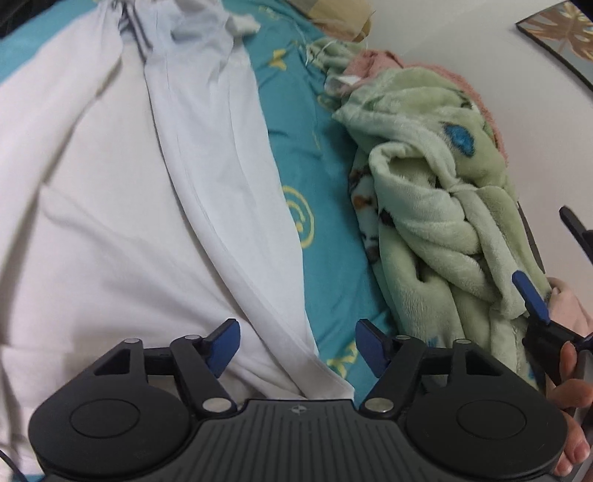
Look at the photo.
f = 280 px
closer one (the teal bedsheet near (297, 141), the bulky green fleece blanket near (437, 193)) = bulky green fleece blanket
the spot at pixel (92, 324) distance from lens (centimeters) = 12.7
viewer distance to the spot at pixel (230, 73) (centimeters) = 28.1
